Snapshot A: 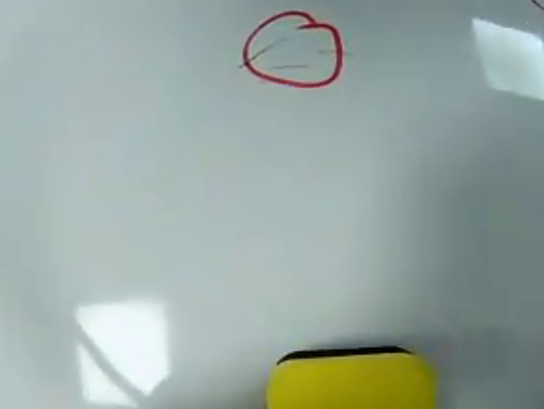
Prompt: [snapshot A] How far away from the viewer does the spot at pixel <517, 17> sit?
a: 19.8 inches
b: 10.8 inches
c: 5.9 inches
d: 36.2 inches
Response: c

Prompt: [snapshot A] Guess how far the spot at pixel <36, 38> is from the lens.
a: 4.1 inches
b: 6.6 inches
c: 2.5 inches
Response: b

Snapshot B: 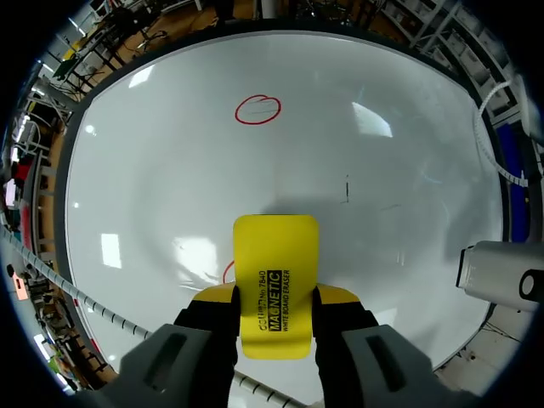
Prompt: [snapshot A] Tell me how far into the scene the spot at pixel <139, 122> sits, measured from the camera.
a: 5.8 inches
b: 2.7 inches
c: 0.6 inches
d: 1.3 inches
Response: a

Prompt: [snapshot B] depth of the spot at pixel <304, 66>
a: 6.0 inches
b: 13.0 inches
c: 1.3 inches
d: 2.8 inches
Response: a

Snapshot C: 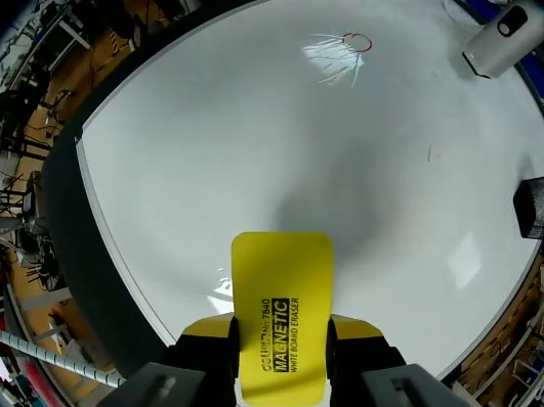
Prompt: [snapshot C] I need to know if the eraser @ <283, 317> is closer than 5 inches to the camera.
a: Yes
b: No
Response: a

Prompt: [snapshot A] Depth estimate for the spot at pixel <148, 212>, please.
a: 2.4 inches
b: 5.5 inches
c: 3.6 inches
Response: b

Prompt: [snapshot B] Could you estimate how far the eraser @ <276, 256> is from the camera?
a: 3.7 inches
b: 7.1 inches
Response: a

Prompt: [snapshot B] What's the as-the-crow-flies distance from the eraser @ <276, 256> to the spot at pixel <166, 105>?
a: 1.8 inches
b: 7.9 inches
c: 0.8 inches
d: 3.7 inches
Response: b

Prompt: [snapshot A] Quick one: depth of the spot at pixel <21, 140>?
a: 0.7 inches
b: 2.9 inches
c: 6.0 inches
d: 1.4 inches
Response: c

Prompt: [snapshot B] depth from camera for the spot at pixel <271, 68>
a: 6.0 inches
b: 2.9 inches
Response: a

